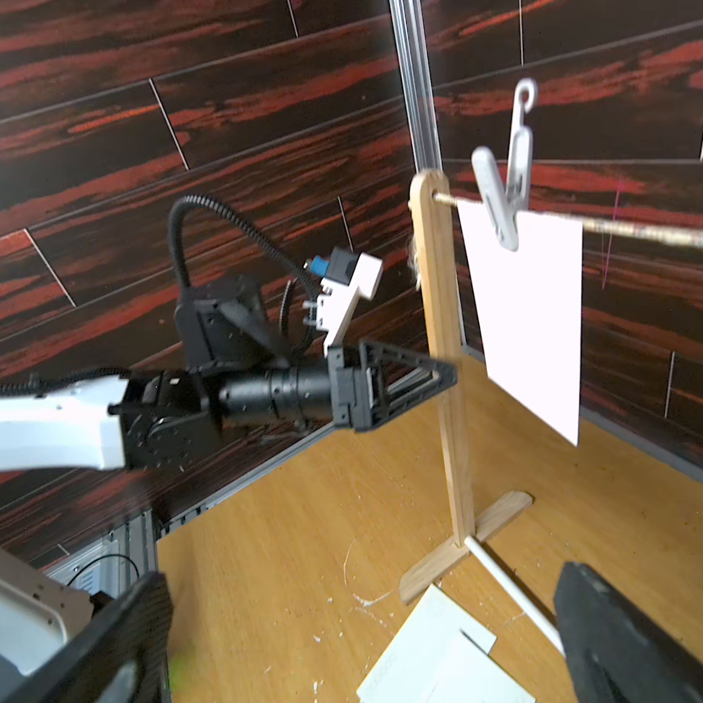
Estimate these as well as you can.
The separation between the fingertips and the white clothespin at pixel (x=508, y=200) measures 22 cm.
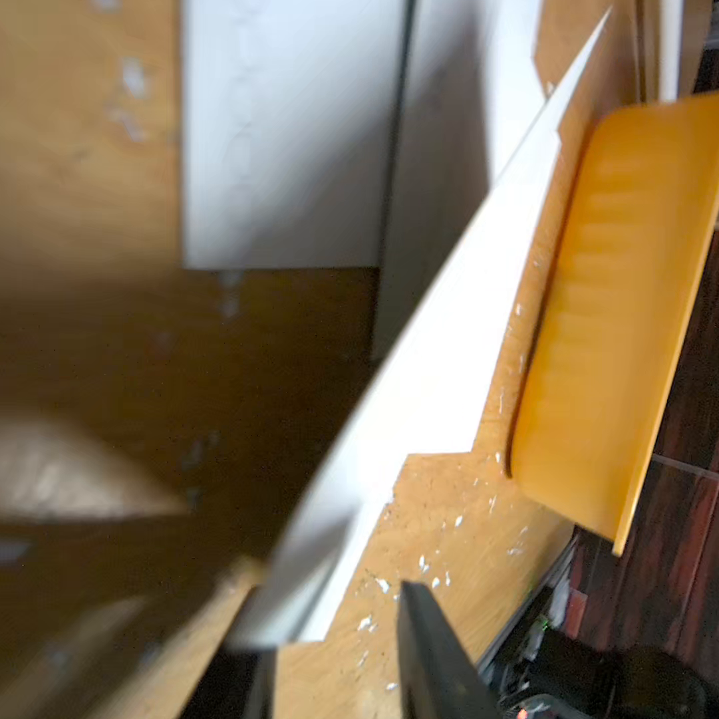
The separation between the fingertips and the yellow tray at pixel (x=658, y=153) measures 25 cm.
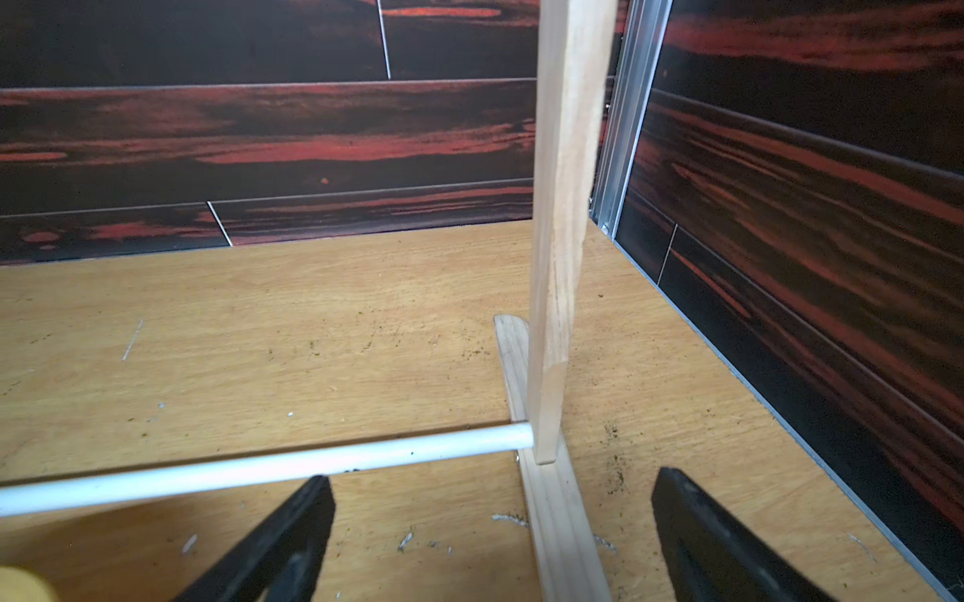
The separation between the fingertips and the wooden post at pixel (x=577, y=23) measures 12 cm.
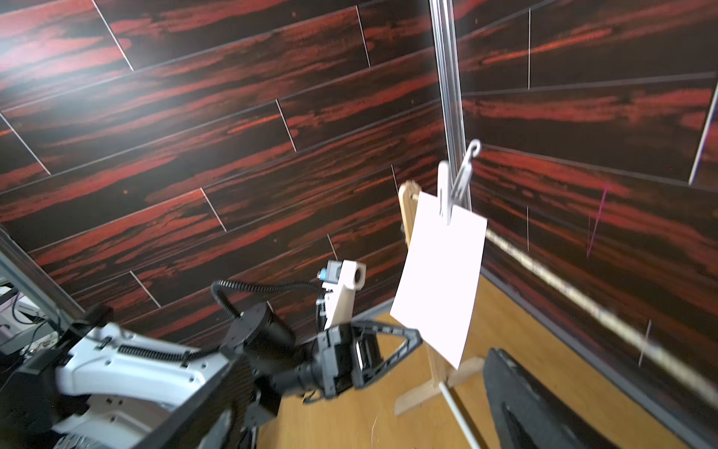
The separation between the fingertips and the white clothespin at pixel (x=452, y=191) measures 20 cm.
